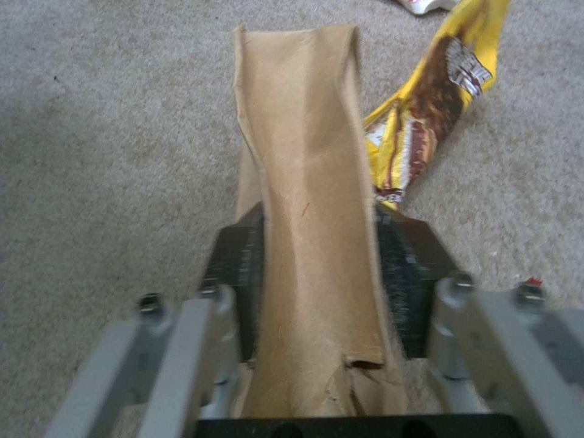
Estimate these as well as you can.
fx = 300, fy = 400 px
I'm trying to figure out how much farther back point <87, 154> is than point <445, 271>. Any idea? No need to be exact. 13 centimeters
How far is the folded brown paper at <311, 183> from where the picture was taken? No need to be exact. 14 centimeters
Looking from the camera, how much further away is the yellow-and-dark snack wrapper at <426, 121> than point <261, 225>? No need to be exact. 8 centimeters
